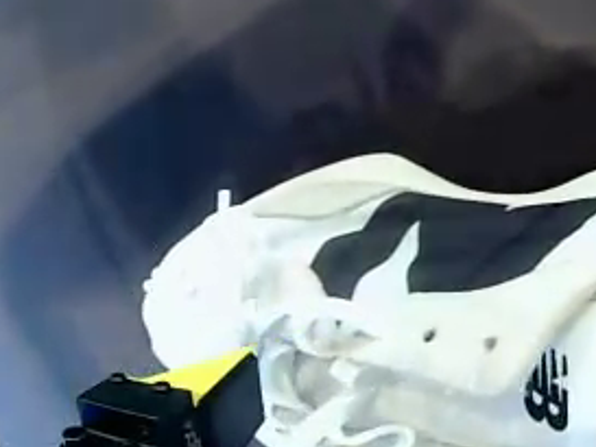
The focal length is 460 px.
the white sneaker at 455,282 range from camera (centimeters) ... 11.0
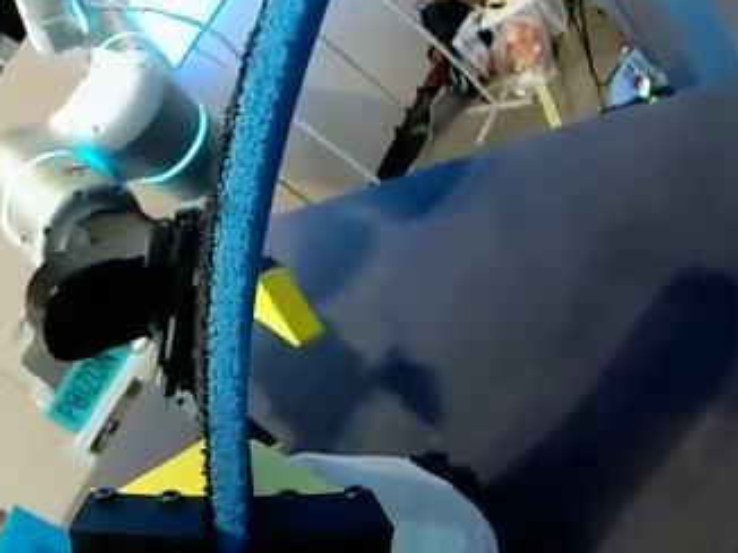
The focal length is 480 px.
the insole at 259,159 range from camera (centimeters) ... 5.9
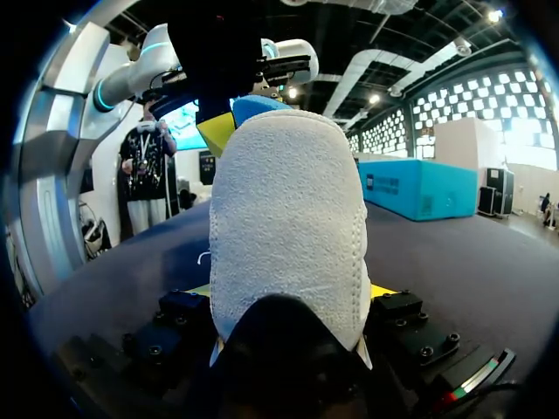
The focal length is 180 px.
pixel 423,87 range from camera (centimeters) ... 388.3
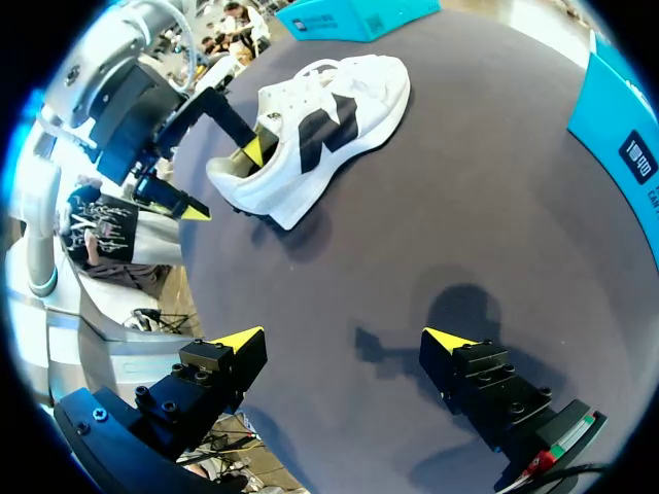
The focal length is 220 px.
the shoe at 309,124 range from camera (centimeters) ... 17.8
